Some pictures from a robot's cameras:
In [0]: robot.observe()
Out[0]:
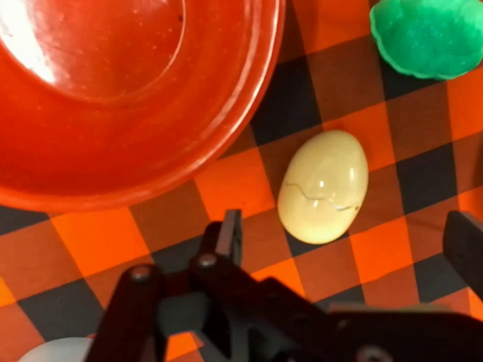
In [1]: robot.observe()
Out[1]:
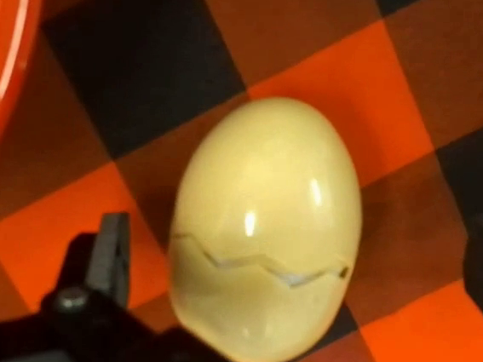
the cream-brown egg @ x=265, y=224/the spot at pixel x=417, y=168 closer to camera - the cream-brown egg @ x=265, y=224
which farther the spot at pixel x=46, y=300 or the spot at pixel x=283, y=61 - the spot at pixel x=283, y=61
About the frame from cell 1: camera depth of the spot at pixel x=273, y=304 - 14.6 centimetres
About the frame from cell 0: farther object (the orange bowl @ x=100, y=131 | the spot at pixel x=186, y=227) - the spot at pixel x=186, y=227
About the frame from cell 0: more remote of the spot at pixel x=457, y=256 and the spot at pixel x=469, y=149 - the spot at pixel x=469, y=149
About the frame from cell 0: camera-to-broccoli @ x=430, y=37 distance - 16.1 centimetres
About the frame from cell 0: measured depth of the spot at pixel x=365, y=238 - 24.1 centimetres
